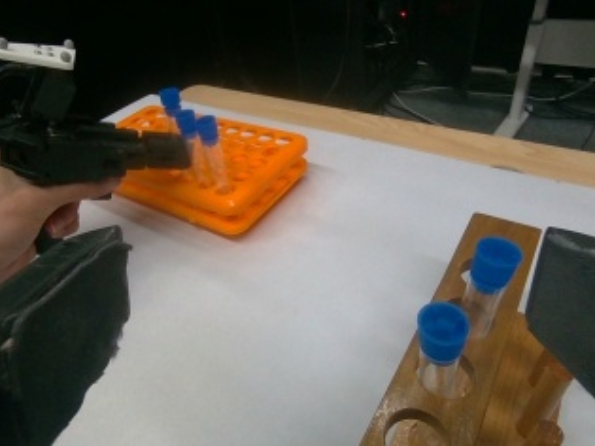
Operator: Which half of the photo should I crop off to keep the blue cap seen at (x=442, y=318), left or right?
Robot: left
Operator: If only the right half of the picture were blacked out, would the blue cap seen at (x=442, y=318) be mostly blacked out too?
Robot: yes
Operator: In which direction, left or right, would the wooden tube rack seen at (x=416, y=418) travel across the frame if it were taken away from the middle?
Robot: right
